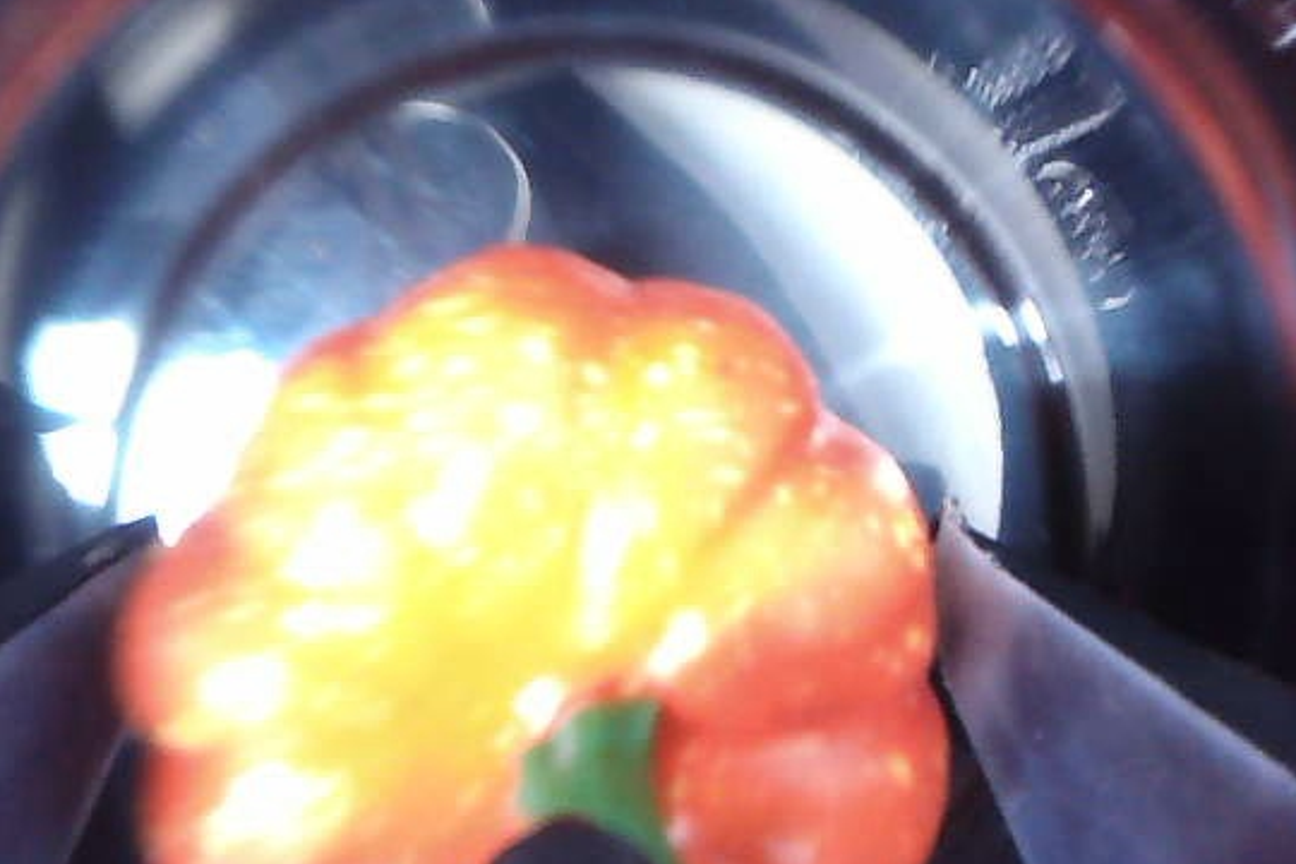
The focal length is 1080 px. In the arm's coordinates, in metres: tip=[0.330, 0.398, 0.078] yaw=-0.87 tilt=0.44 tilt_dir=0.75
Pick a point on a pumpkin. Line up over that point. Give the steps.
Pumpkin: pixel (534, 579)
Where the gripper would land: (551, 541)
Error right in the picture ~ -0.001 m
Error up in the picture ~ 0.003 m
Picture right, in the arm's axes = (cos(yaw), sin(yaw)) = (cos(-0.87), sin(-0.87)) = (0.645, -0.764)
Picture up, in the arm's axes = (-sin(yaw), cos(yaw)) = (0.764, 0.645)
Move = error right * picture right + error up * picture up = -0.001 * (0.645, -0.764) + 0.003 * (0.764, 0.645) = (0.002, 0.003) m
Goal = tip + move = (0.330, 0.398) + (0.002, 0.003) = (0.332, 0.401) m
Length of the move = sqrt(0.002**2 + 0.003**2) = 0.004 m
Lined up before moving (within 0.02 m)? 0.004 < 0.02, so yes
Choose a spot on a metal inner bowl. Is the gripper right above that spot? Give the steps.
Metal inner bowl: pixel (488, 121)
Where the gripper would land: (551, 541)
Error right in the picture ~ -0.010 m
Error up in the picture ~ 0.058 m
Picture right, in the arm's axes = (cos(yaw), sin(yaw)) = (cos(-0.87), sin(-0.87)) = (0.645, -0.764)
Picture up, in the arm's axes = (-sin(yaw), cos(yaw)) = (0.764, 0.645)
Move = error right * picture right + error up * picture up = -0.010 * (0.645, -0.764) + 0.058 * (0.764, 0.645) = (0.038, 0.045) m
Goal = tip + move = (0.330, 0.398) + (0.038, 0.045) = (0.368, 0.443) m
Length of the move = sqrt(0.038**2 + 0.045**2) = 0.059 m
Lined up (within 0.02 m)? 0.059 >= 0.02, so no
